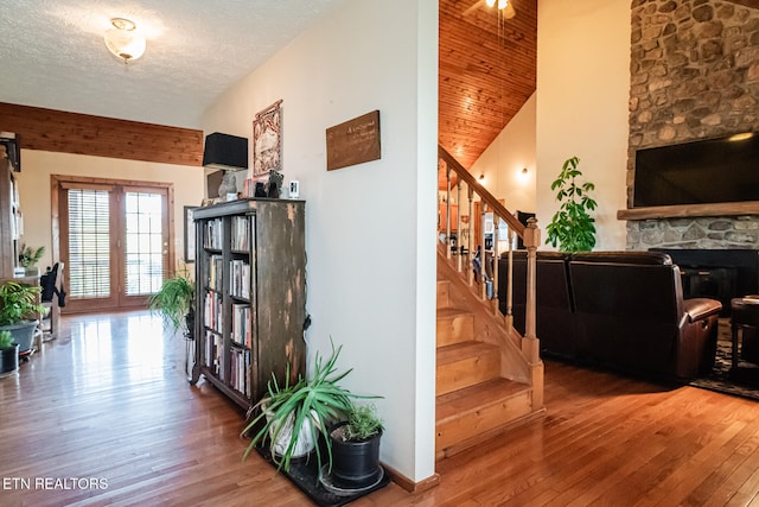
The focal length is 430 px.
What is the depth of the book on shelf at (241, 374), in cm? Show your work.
Edges: (241, 348), (240, 392)
Real size ≈ 27.9 cm
Apparent size = √((241 − 240)² + (392 − 348)²) = 44 px
Depth = focal length × real size ÷ apparent size = 430 × 27.9 ÷ 44 = 272.7 cm
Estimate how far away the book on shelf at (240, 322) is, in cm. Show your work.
Edges: (242, 304), (241, 344)
Real size ≈ 25.2 cm
Apparent size = √((242 − 241)² + (344 − 304)²) = 40 px
Depth = focal length × real size ÷ apparent size = 430 × 25.2 ÷ 40 = 270.9 cm
